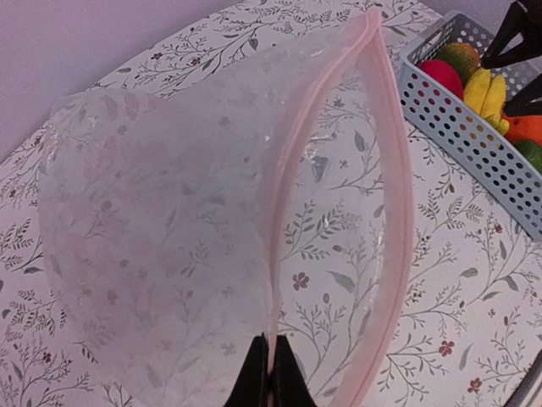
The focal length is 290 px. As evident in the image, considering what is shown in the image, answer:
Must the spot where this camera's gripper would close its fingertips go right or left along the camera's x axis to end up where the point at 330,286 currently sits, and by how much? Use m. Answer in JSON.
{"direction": "right", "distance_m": 0.058}

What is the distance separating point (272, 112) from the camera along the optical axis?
1.060ft

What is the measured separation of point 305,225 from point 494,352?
0.258 meters

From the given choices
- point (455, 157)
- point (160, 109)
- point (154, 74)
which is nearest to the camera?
point (455, 157)

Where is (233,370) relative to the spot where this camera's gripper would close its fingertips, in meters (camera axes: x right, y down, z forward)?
(-0.033, 0.104, 0.139)

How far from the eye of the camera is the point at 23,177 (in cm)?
32.9

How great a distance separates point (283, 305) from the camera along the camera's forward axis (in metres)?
0.253

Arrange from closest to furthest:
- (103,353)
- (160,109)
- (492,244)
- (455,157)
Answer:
(103,353)
(492,244)
(455,157)
(160,109)

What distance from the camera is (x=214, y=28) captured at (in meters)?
0.413

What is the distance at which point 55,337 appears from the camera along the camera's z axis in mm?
245

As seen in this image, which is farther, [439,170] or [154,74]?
[154,74]

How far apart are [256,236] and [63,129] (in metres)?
0.339

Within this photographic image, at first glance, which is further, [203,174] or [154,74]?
[154,74]

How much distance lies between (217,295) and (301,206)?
0.390ft

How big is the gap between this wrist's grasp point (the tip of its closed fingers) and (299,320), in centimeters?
16.7

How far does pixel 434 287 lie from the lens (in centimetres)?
25.1

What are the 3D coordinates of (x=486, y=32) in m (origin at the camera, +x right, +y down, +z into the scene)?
(0.320, -0.246, 0.291)

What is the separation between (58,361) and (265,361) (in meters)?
0.313

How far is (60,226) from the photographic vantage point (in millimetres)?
291

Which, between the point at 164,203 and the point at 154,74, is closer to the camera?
the point at 164,203

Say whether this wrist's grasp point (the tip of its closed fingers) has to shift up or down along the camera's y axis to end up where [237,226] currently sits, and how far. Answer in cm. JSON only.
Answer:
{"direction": "up", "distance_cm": 2.6}

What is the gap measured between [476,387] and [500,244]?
0.537 ft

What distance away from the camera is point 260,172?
0.977ft

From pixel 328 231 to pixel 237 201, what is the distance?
9.5 cm

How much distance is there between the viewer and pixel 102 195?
29.7 cm

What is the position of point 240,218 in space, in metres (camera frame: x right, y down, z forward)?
(-0.027, 0.018, 0.281)

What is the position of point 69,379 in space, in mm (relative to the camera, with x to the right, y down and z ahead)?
(-224, 200, 227)
